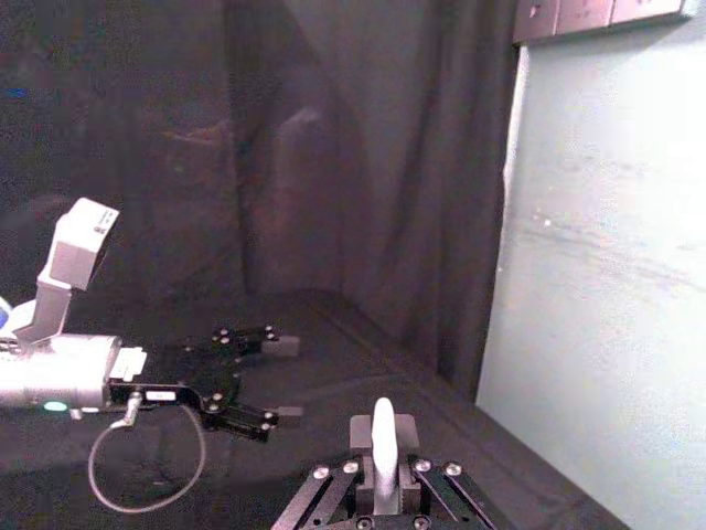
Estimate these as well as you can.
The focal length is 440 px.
How much greater is the camera distance to the surface at x=333, y=45 than to the surface at x=24, y=389? I need it in centimeters.
Answer:
about 38.9 cm
What's the distance from my viewpoint to the surface at x=239, y=182? I need it in centimeters.
Answer:
about 74.0 cm
what is distance between the surface at x=323, y=168 and the surface at x=24, y=389
I need it in centimeters.
Answer:
about 56.2 cm
Taking depth into account, what's the distance between the surface at x=134, y=230 and the surface at x=239, y=182? I need it in centimeters.
Answer:
about 18.9 cm
Give an estimate of the distance between the surface at x=147, y=324 and the surface at x=333, y=45. I need it in centimeters.
Answer:
about 54.2 cm
Check whether the distance from the camera to the surface at x=232, y=31 exceeds 100 cm. Answer yes or no.
Answer:
no
Tell me how far into the scene the surface at x=323, y=168 sits, measured from the camera. I need it in centimeters.
Answer:
about 77.3 cm
What distance is the surface at x=134, y=230 from the camera at? I need it in centimeters.
Answer:
about 70.9 cm
